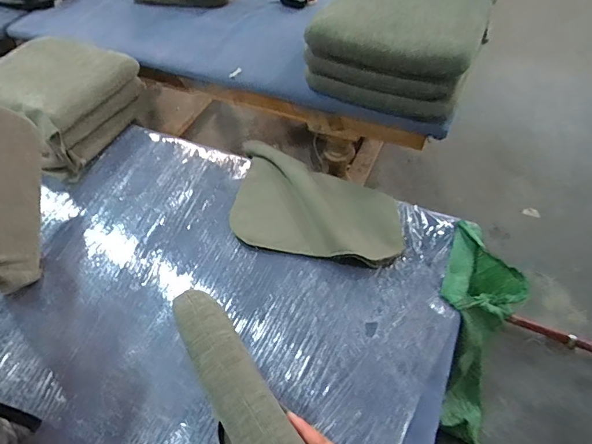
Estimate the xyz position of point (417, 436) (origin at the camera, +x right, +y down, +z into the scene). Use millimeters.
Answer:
(230, 408, 815)

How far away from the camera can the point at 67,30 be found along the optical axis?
170.0cm

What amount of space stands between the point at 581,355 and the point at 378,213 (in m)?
0.982

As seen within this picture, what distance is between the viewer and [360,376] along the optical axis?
0.873 meters

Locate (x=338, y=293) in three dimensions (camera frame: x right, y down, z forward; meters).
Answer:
(0.098, 0.167, 0.981)

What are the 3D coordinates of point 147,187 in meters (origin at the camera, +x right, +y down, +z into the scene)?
(-0.448, -0.106, 1.237)

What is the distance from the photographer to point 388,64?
1.108 m

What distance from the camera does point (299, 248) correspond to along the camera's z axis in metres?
1.060

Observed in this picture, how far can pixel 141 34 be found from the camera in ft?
5.305

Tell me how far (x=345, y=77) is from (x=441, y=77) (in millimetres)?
258

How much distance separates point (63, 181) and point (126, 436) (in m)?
0.820

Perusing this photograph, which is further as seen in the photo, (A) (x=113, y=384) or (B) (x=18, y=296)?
(B) (x=18, y=296)

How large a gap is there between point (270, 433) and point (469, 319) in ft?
2.248

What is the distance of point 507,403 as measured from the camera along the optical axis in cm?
140.9

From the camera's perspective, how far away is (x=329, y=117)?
1326 millimetres

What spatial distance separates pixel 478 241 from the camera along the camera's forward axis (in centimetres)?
104.3

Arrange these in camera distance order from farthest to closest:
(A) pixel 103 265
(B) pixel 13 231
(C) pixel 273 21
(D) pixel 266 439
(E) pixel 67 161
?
(C) pixel 273 21
(E) pixel 67 161
(A) pixel 103 265
(B) pixel 13 231
(D) pixel 266 439

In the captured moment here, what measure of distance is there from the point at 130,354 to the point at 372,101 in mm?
913

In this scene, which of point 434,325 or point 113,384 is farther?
point 434,325

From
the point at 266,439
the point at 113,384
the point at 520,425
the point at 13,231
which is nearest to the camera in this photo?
the point at 266,439

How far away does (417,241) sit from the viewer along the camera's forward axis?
1.084 metres

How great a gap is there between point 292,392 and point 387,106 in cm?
79.9
